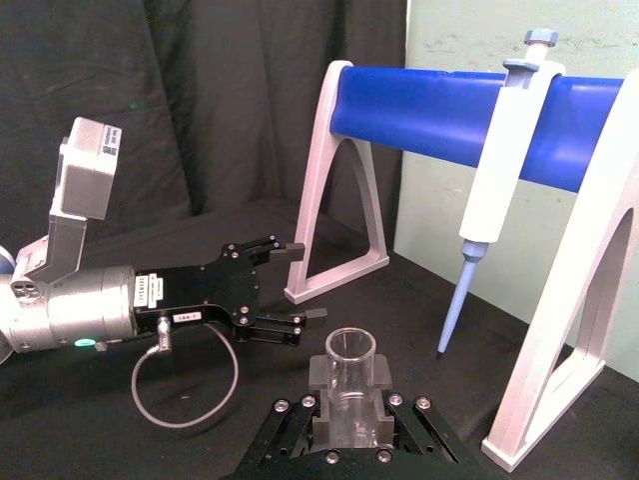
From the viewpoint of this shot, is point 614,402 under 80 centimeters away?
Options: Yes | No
Yes

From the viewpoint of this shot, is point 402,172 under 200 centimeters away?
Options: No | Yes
Yes

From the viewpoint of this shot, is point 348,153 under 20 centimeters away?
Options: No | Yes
No

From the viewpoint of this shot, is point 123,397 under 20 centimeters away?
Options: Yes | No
No

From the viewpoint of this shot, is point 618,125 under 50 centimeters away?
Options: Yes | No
Yes

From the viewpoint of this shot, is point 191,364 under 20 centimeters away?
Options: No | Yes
No

